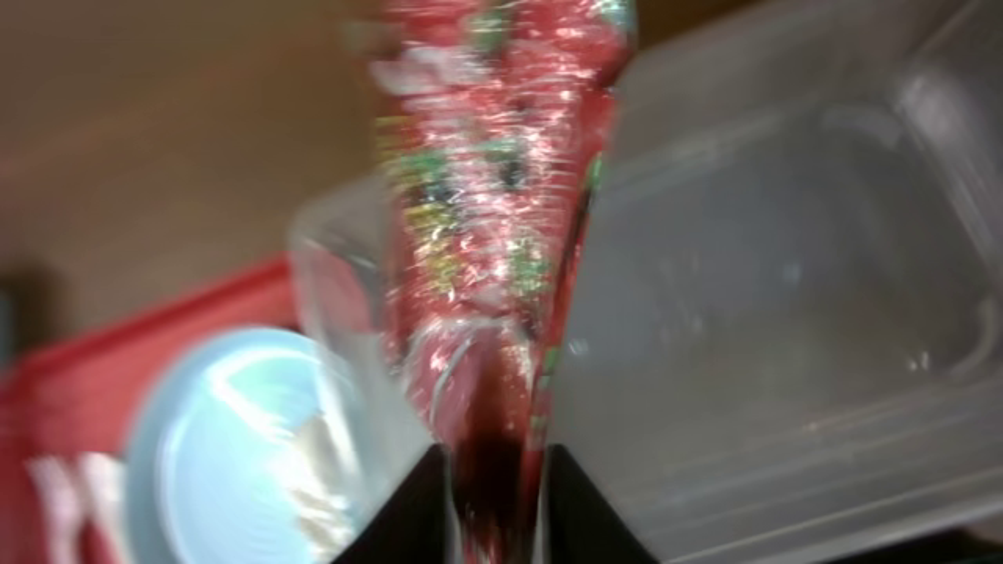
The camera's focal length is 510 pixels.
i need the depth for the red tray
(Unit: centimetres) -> about 35.4 cm
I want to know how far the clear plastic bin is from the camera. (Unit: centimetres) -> about 26.4 cm
